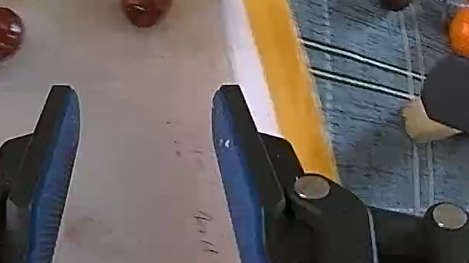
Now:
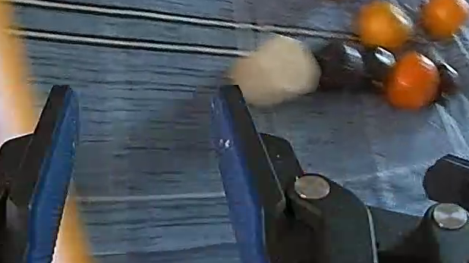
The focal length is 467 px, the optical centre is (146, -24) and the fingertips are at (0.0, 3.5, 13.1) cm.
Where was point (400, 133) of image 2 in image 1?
out of view
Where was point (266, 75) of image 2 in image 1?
[423, 117]
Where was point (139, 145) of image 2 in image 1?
[345, 164]
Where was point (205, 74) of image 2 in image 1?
[386, 110]
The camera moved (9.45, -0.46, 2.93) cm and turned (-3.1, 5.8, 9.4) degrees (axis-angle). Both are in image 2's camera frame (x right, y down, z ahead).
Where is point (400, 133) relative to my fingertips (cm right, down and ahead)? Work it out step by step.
Match in image 1: out of view, so can't triangulate
Depth: about 24.4 cm
Right of the camera: about 15.6 cm
Down from the camera: about 9.6 cm
Offset = (right, down, depth) - fingertips = (15.6, 9.6, 24.4) - (0.0, 3.5, 13.1) = (15.6, 6.1, 11.3) cm
Would closing now pinch that exact spot? no
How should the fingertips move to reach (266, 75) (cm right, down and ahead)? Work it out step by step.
Match in image 1: (423, 117)
Lens distortion: too large to triangulate
Depth: about 20.0 cm
Right of the camera: about 5.3 cm
Down from the camera: about 4.4 cm
Offset = (right, down, depth) - fingertips = (5.3, 4.4, 20.0) - (0.0, 3.5, 13.1) = (5.3, 0.9, 6.9) cm
Would closing now pinch that exact spot? no
